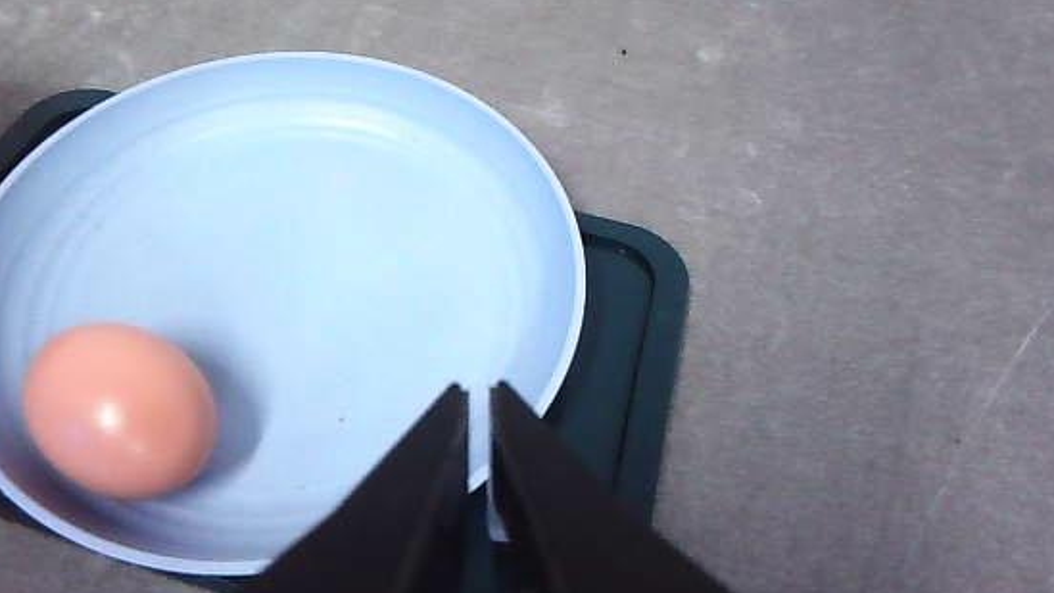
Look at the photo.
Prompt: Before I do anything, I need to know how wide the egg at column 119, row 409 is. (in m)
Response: 0.054 meters

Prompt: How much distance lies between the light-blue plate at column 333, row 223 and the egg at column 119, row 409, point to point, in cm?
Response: 10.9 centimeters

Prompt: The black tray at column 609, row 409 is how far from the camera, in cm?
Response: 28.0 centimeters

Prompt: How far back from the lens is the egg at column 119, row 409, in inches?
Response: 9.0 inches

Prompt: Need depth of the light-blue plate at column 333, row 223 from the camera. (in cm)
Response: 31.8 centimeters

